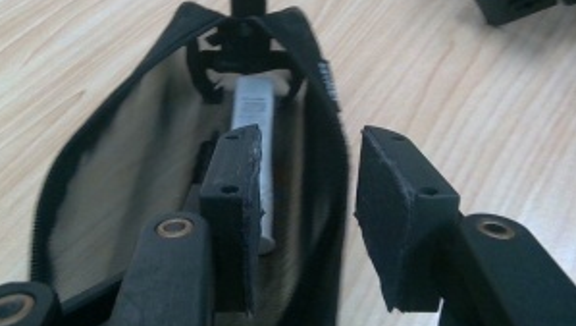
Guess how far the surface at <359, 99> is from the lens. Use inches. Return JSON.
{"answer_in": 9.3}
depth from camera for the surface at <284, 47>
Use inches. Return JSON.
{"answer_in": 6.1}
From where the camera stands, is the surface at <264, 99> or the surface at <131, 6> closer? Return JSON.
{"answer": "surface at <264, 99>"}
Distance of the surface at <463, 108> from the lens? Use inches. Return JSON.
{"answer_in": 9.2}
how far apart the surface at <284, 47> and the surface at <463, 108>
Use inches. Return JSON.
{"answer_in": 5.0}
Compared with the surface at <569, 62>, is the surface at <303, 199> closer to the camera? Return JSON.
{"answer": true}
